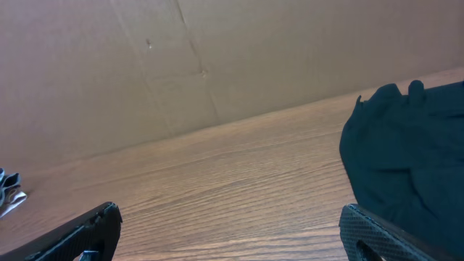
Is the garment at pixel (x=402, y=143) still farther away than 20 centimetres along the line the tool tip is pointing? Yes
The garment at pixel (x=402, y=143) - right of the hand or not? Yes
